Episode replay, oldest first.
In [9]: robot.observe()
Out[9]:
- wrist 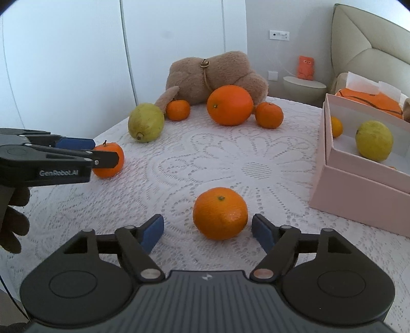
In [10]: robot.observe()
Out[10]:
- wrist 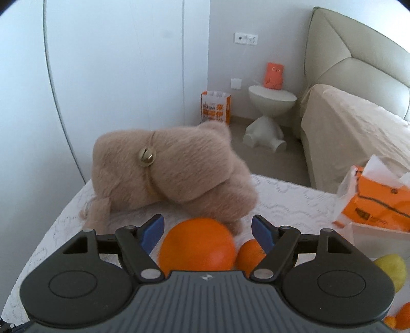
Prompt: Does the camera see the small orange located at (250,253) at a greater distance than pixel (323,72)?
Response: No

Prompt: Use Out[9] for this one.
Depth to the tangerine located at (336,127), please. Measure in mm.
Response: 243 mm

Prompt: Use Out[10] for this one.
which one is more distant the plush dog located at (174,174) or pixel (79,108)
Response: Pixel (79,108)

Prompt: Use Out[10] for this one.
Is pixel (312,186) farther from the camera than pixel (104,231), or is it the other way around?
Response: Pixel (312,186)

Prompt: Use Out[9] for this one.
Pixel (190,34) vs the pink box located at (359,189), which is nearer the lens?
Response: The pink box located at (359,189)

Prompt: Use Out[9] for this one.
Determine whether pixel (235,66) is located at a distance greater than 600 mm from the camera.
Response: No

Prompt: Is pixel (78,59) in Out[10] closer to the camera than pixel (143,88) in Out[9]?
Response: Yes

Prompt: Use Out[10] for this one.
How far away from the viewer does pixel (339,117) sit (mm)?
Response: 614 mm

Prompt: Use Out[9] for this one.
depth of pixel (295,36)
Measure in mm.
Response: 1120 mm

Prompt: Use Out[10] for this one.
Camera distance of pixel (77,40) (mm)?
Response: 329 mm

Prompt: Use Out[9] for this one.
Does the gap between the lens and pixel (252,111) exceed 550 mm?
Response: No

